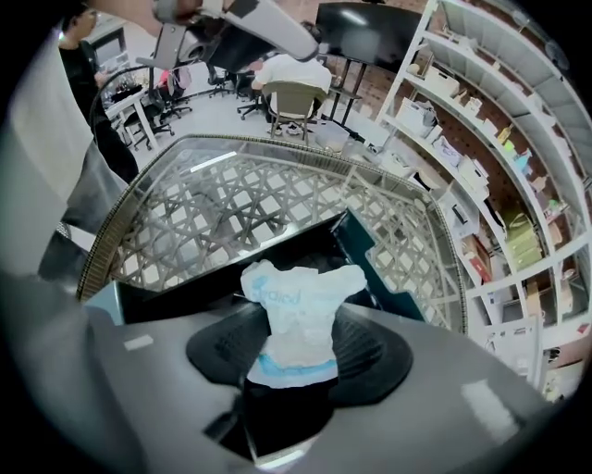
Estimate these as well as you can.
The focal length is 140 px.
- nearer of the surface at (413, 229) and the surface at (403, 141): the surface at (413, 229)
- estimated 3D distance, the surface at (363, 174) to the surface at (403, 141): 1775 millimeters
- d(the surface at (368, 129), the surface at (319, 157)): 2051 millimeters
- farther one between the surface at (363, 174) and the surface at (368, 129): the surface at (368, 129)
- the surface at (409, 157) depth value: 1163 millimeters
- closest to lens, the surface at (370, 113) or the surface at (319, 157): the surface at (319, 157)
